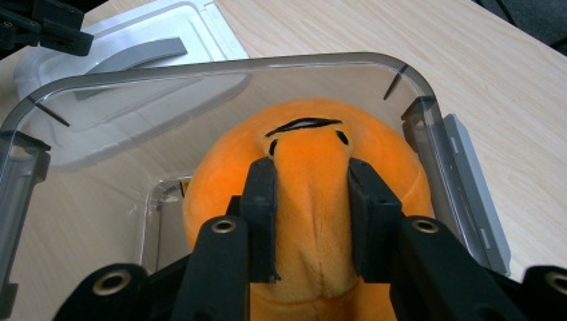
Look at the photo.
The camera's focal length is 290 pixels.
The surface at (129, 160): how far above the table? 1.9 inches.
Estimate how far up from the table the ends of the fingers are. 6.1 inches.
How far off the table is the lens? 10.4 inches.
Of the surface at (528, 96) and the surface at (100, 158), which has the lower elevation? The surface at (528, 96).
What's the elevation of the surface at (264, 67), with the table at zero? 5.0 inches.
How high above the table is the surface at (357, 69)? 4.9 inches.
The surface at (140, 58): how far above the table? 0.8 inches.
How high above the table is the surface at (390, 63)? 5.1 inches.
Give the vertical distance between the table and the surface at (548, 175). 0.0 inches.
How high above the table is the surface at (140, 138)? 2.7 inches.
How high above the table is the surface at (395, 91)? 4.7 inches.
